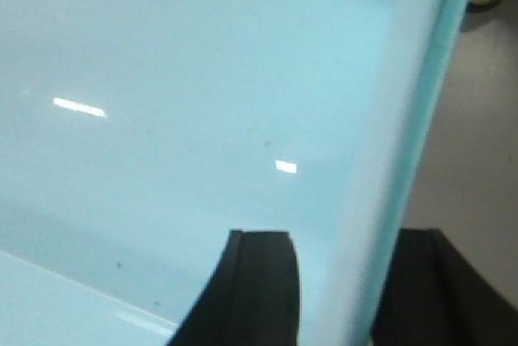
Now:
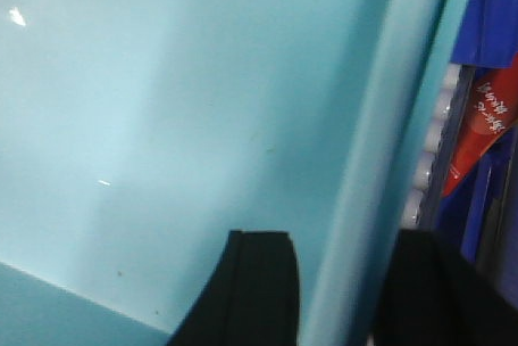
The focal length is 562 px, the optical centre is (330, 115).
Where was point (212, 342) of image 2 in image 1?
on the gripper
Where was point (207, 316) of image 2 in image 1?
on the gripper
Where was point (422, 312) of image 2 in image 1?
[423, 315]
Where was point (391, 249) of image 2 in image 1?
[392, 250]
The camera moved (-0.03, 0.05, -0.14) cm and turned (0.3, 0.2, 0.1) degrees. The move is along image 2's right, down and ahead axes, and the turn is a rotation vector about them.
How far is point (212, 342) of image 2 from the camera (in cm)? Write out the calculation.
Match in image 1: it moves with the camera, so can't triangulate
Depth ≈ 7.8 cm
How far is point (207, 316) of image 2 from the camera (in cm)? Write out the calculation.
Match in image 1: it moves with the camera, so can't triangulate
Depth ≈ 8.3 cm
